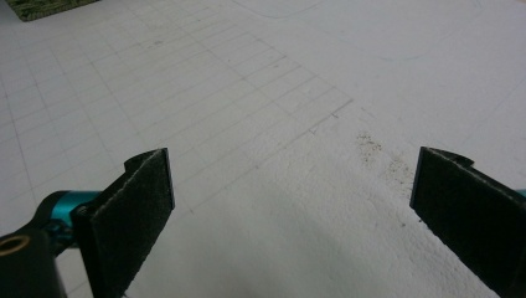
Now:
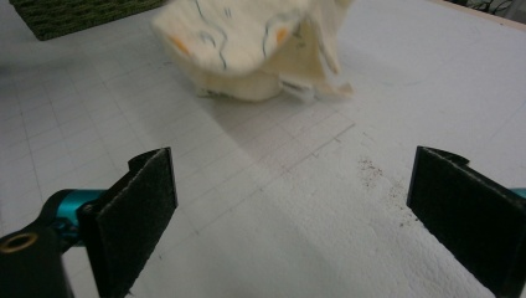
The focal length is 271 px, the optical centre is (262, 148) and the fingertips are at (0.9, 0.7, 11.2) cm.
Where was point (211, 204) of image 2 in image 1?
[205, 182]
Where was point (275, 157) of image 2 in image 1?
[271, 134]
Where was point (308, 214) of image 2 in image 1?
[306, 190]
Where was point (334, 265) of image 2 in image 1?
[333, 240]
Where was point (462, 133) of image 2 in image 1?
[463, 106]
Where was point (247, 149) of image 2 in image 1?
[242, 127]
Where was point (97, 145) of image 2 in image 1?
[87, 127]
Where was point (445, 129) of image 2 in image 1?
[446, 103]
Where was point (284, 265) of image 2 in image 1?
[282, 241]
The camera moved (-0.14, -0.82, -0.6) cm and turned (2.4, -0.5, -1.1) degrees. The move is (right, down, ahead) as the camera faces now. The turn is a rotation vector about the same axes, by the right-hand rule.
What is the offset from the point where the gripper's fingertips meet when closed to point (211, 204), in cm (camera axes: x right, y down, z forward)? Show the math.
Same point in image 1: (205, 182)
Lens distortion: small
With the camera's turn undone = (205, 182) rotated by (-2.4, 0.5, 1.1) degrees = (206, 192)
Parallax in y = 192 − 204 = -12 px
Pixels from centre = 192 − 148 = 44 px
Depth = (focal length × move down − pixels from centre × move ahead) ÷ parallax = (271 × (-0.82) − 44 × (-0.6)) ÷ (-12) = (-222.22 − (-26.4)) ÷ (-12) = -195.82 ÷ (-12) = 16.3 cm
Right of the camera = (x − centre x) × depth ÷ focal length = (211 − 262) × 16.3 ÷ 271 = -3.1 cm
Down from the camera = (y − centre y) × depth ÷ focal length = (204 − 148) × 16.3 ÷ 271 = 3.4 cm
From the fingertips = (right, down, depth) − fingertips = (-3.1, 3.4, 16.3) − (0.9, 0.7, 11.2) = (-4.0, 2.7, 5.1) cm
Would closing now pinch that exact spot? no
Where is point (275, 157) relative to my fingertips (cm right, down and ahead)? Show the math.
Same point in image 1: (271, 134)
Lens distortion: small
With the camera's turn undone = (271, 134) rotated by (-2.4, 0.5, 1.1) degrees = (274, 146)
Parallax in y = 146 − 157 = -11 px
Pixels from centre = 146 − 148 = -2 px
Depth = (focal length × move down − pixels from centre × move ahead) ÷ parallax = (271 × (-0.82) − (-2) × (-0.6)) ÷ (-11) = (-222.22 − 1.2) ÷ (-11) = -223.42 ÷ (-11) = 20.3 cm
Right of the camera = (x − centre x) × depth ÷ focal length = (275 − 262) × 20.3 ÷ 271 = 1.0 cm
Down from the camera = (y − centre y) × depth ÷ focal length = (157 − 148) × 20.3 ÷ 271 = 0.7 cm
From the fingertips = (right, down, depth) − fingertips = (1.0, 0.7, 20.3) − (0.9, 0.7, 11.2) = (0.1, 0.0, 9.1) cm
Would closing now pinch that exact spot? no
